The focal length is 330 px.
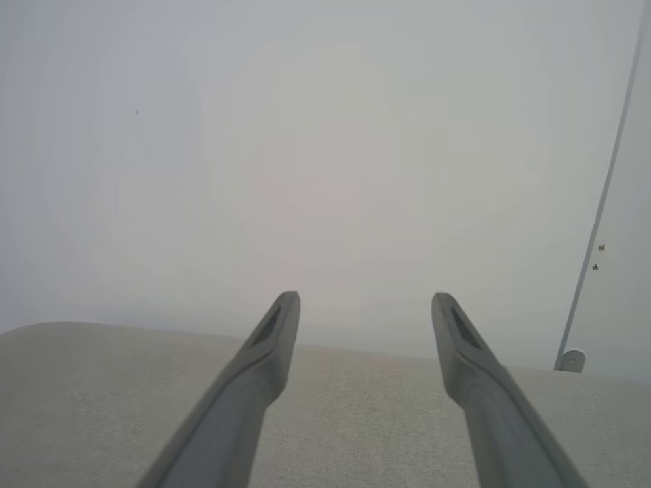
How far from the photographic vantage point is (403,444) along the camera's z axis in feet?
1.061

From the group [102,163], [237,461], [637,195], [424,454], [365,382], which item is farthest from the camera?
[102,163]

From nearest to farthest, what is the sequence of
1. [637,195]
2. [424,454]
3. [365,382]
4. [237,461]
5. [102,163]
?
[237,461] < [424,454] < [365,382] < [637,195] < [102,163]

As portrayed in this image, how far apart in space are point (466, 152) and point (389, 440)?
1.325 feet

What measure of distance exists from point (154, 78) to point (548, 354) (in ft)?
2.729

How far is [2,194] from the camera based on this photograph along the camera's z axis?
0.759 metres

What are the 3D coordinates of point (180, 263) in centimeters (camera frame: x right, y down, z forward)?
(-28.6, 4.0, 69.8)

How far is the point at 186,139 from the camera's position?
1.977 ft

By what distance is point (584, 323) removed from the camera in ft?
1.912

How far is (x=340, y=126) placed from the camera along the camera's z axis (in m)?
0.530

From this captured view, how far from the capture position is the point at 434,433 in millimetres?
334

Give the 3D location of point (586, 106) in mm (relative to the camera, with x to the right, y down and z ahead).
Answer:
(365, -194, 429)

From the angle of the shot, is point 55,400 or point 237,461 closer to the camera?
point 237,461

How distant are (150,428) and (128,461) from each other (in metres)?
0.039

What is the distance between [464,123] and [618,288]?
1.375 feet

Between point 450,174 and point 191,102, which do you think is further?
point 191,102

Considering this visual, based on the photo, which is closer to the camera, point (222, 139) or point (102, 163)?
point (222, 139)

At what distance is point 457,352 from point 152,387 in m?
0.447

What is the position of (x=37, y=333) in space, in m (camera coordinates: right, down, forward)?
(-0.482, 0.150, 0.598)

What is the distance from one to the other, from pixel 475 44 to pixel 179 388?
0.593m

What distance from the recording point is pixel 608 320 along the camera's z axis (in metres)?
0.570

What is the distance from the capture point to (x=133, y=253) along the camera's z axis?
2.361ft

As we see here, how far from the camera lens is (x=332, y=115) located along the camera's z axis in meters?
0.527
